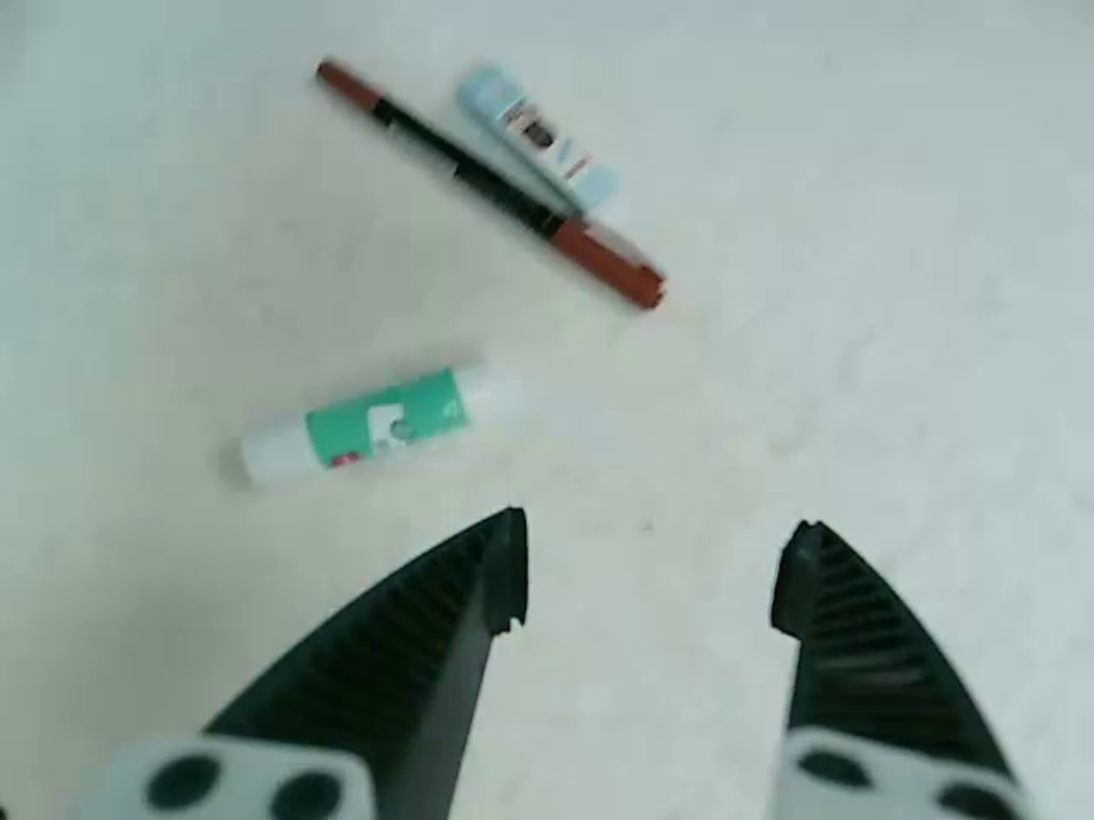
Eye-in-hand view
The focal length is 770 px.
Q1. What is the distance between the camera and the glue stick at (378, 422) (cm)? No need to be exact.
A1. 24 cm

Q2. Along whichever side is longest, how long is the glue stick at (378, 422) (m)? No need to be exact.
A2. 0.09 m

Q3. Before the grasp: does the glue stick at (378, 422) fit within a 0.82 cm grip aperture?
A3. no

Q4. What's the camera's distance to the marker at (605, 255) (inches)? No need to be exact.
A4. 10 in

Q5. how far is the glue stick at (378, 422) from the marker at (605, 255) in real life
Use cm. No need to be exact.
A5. 9 cm

